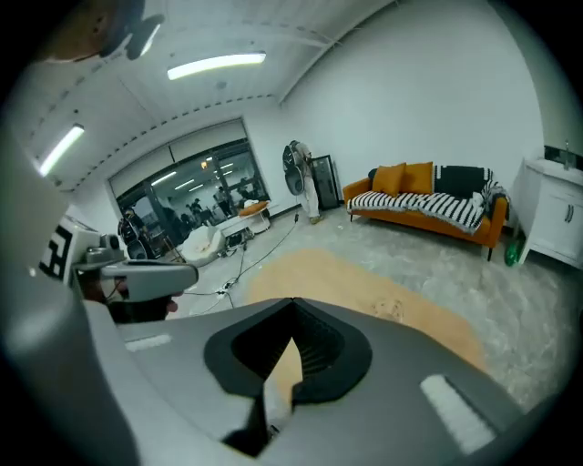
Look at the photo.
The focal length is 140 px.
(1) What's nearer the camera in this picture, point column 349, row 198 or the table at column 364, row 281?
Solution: the table at column 364, row 281
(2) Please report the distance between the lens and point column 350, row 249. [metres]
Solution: 1.350 metres
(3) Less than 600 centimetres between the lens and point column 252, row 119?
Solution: yes
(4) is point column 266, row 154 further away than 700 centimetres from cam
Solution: no
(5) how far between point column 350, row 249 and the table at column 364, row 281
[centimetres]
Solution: 94.2 centimetres
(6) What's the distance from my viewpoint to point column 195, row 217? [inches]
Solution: 106.6 inches
